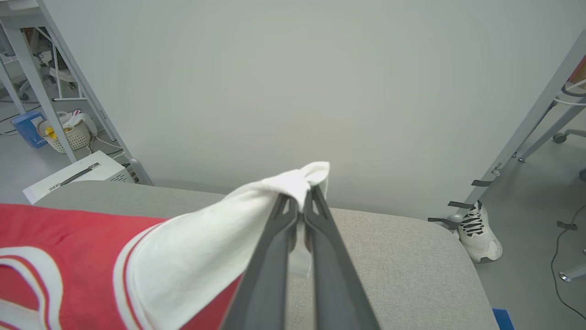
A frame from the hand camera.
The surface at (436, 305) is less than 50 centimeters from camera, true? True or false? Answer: true
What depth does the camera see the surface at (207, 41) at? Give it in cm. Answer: 47.3 centimeters
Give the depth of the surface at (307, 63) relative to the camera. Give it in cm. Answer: 44.7 centimeters
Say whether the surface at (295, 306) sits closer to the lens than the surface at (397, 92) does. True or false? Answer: true
